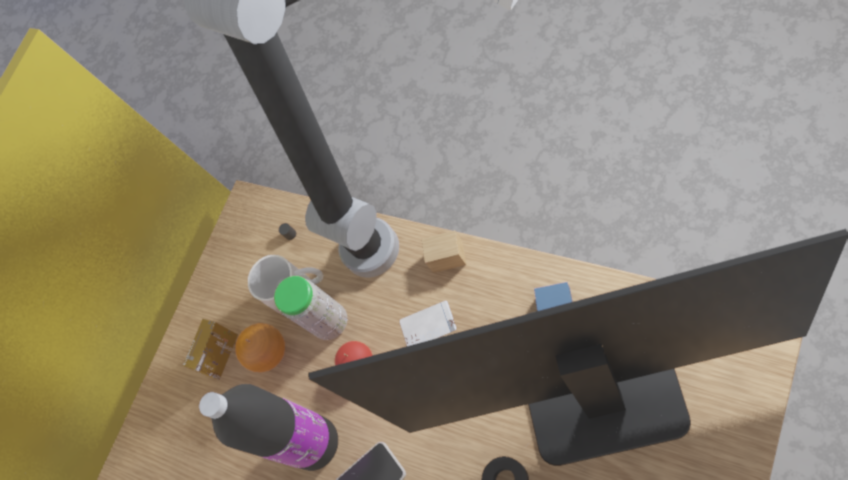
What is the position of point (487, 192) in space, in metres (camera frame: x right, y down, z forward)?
(0.171, -0.128, 2.148)

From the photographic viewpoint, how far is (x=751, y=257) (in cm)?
77.0

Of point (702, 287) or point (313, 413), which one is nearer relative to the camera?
point (702, 287)

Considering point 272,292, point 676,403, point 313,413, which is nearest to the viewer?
point 676,403

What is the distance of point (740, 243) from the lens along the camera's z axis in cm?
188.8

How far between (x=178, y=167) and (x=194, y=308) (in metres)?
0.279

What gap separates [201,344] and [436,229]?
440mm

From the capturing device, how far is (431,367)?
901 mm

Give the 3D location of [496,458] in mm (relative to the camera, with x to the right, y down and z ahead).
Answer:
(106, 321, 1168)

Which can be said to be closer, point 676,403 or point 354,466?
point 676,403

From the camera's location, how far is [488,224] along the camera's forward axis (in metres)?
2.110

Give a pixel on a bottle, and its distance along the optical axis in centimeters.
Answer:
(271,427), 107.6 centimeters

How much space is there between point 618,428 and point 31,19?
282.8 cm

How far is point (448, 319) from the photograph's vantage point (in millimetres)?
1296

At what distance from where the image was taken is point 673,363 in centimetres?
106.3

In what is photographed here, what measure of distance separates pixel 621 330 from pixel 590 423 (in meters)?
0.308

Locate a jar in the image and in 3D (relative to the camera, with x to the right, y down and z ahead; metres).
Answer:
(310, 307), at (-0.176, 0.104, 1.231)

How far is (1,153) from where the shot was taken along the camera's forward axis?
1.186 m

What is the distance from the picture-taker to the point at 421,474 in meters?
1.212
